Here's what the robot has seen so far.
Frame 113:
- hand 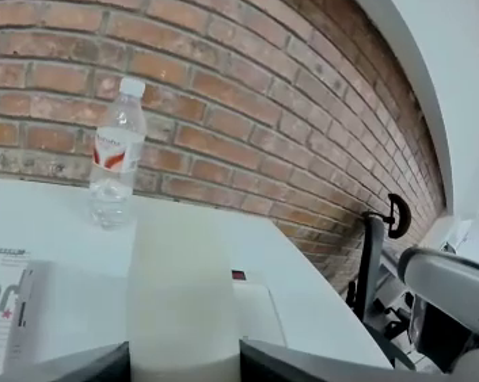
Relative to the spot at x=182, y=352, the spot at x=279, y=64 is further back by 42 cm.
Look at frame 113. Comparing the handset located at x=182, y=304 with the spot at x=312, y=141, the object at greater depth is the spot at x=312, y=141.
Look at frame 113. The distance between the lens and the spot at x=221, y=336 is 8 cm.
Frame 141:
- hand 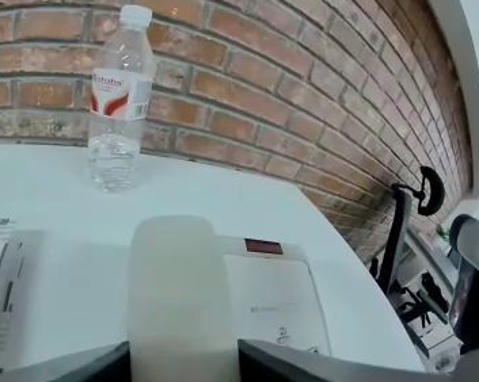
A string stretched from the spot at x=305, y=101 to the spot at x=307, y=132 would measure 8 cm.
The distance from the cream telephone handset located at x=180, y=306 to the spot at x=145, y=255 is 3 cm.
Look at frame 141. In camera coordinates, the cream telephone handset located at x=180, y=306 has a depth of 8 cm.
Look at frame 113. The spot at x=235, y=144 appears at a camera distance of 52 cm.
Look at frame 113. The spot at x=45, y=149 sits 30 cm from the camera.
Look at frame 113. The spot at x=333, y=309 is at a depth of 38 cm.
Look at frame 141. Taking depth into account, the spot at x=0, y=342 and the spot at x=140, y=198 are 24 cm apart.
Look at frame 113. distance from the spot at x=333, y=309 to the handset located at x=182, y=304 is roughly 41 cm
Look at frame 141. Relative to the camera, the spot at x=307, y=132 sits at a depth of 55 cm.
